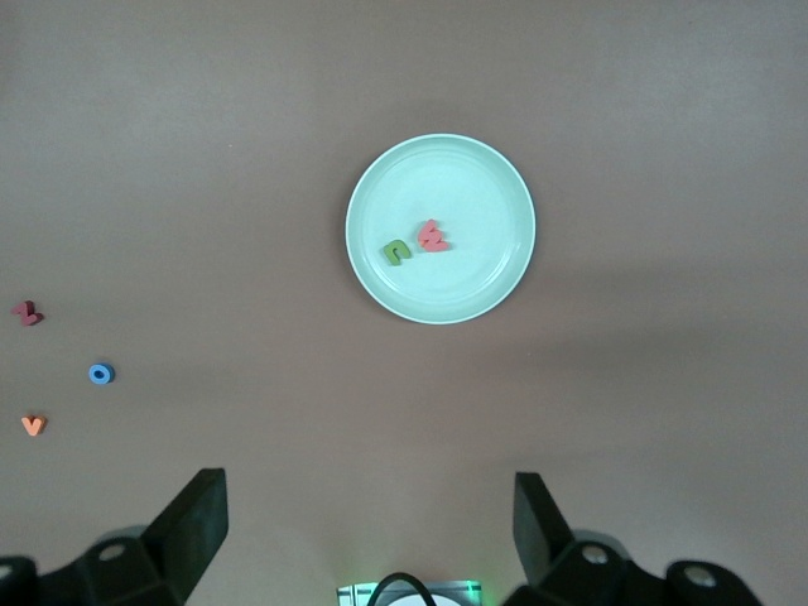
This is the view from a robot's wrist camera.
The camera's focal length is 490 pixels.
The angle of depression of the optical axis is 75°.
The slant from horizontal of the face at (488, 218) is 3°.
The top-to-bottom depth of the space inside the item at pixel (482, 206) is 20 mm.
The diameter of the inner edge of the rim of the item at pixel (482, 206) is 188 mm.
